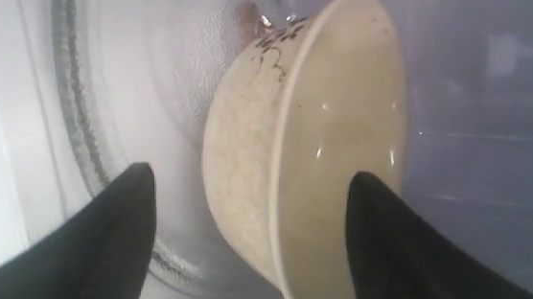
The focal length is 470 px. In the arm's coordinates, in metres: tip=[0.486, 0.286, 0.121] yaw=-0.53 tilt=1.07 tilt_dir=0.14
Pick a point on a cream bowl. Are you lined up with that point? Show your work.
Cream bowl: pixel (321, 172)
Spot straight below the gripper: (100, 212)
Error right in the picture ≈ 0.096 m
Error up in the picture ≈ 0.017 m
Picture right, in the arm's axes = (cos(yaw), sin(yaw)) = (cos(-0.53), sin(-0.53)) = (0.863, -0.506)
Picture up, in the arm's axes = (-sin(yaw), cos(yaw)) = (0.506, 0.863)
Move = error right × picture right + error up × picture up = 0.096 × (0.863, -0.506) + 0.017 × (0.506, 0.863) = (0.091, -0.034) m
Target = tip + move = (0.486, 0.286) + (0.091, -0.034) = (0.577, 0.252) m
Length of the move = √(0.091² + (-0.034)²) = 0.097 m
Lined up (within 0.02 m)? 0.097 ≥ 0.02, so no
